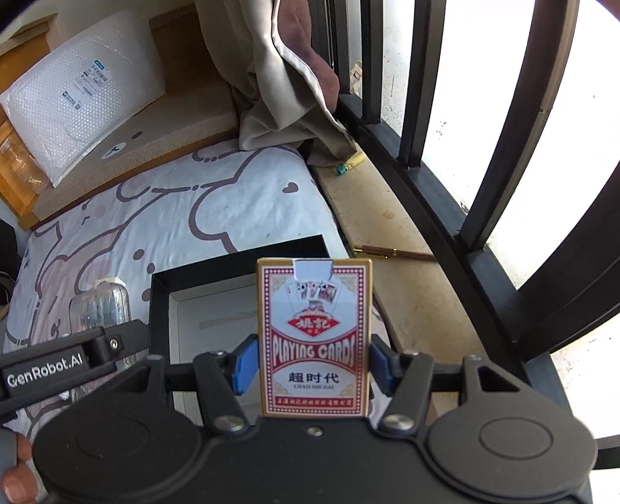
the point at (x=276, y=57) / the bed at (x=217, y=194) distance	24.1 centimeters.
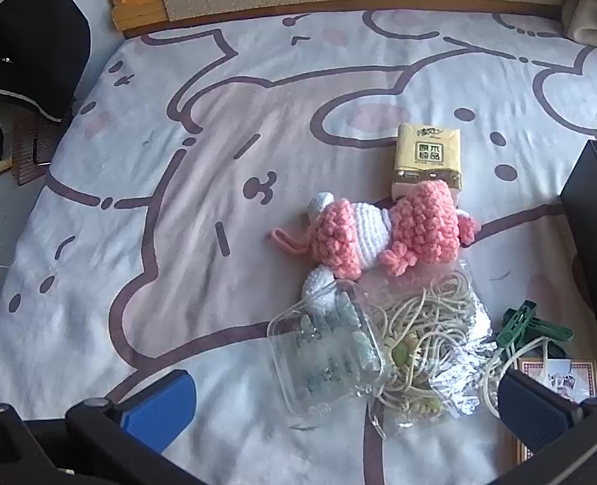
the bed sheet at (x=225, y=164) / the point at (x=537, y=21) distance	47.8 centimeters.
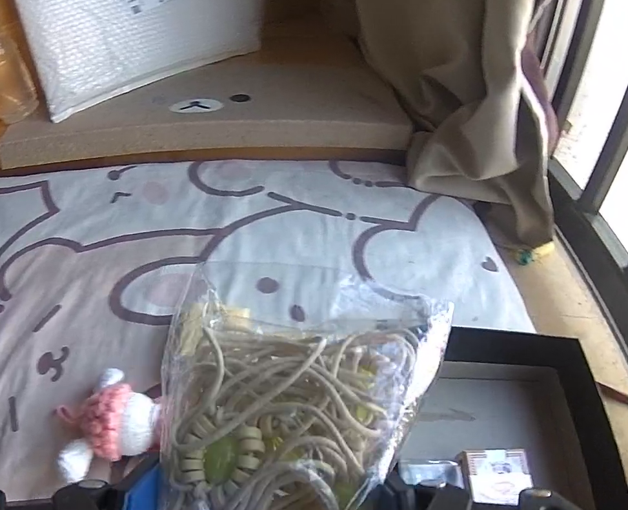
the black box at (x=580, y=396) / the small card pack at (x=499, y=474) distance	10.9 centimeters.
